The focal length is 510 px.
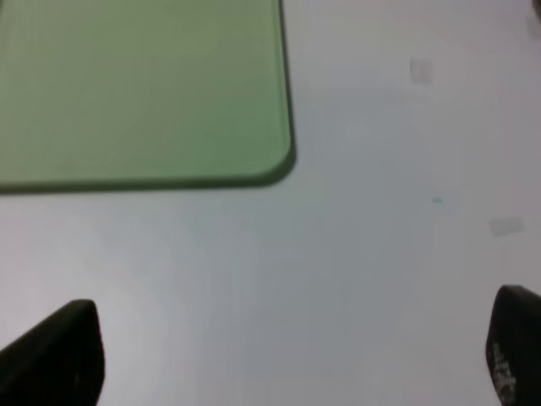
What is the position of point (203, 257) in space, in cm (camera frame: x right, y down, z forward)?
(-4.8, 4.1, 37.3)

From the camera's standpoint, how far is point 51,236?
0.378 metres

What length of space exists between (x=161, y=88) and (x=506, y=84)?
1.001 ft

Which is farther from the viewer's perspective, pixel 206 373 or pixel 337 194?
pixel 337 194

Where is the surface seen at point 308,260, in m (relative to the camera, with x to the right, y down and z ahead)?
(0.029, 0.044, 0.374)

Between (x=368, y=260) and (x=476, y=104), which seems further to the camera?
(x=476, y=104)

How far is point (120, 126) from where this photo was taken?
1.391 feet

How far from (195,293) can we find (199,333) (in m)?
0.028

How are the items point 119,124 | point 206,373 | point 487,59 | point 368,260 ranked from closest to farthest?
point 206,373 → point 368,260 → point 119,124 → point 487,59

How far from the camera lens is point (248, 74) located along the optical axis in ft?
1.494

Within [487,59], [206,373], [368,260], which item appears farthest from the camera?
[487,59]

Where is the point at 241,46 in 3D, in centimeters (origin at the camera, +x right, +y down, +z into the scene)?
(-2.5, -14.0, 47.1)

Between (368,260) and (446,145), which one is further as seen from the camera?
(446,145)

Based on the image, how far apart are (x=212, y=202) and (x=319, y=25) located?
214 millimetres

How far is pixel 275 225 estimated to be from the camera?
0.387 m

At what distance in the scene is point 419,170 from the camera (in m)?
0.415

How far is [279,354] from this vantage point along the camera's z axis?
0.341 metres

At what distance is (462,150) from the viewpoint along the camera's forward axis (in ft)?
1.397

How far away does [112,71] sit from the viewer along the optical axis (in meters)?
0.452

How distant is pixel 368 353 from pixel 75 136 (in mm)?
280

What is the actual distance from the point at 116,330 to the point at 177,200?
0.104 meters

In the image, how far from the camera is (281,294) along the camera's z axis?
361 millimetres

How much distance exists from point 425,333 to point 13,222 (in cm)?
30.5
